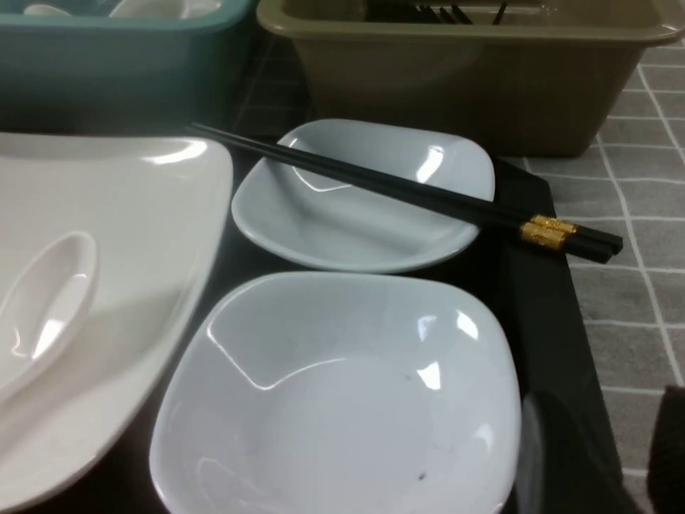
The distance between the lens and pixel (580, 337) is 25.0 cm.
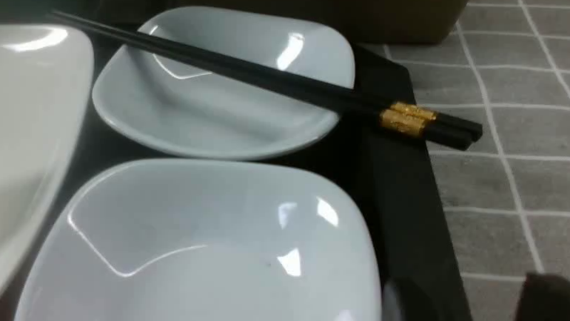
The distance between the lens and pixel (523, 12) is 44.8 cm.
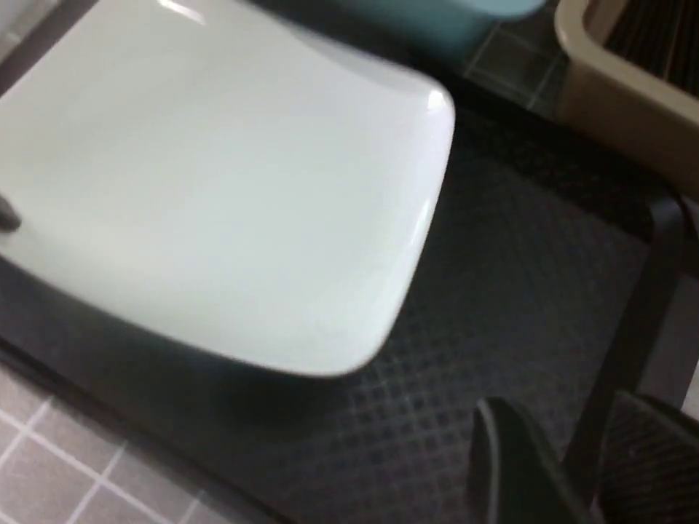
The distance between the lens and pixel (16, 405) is 34.6 cm.
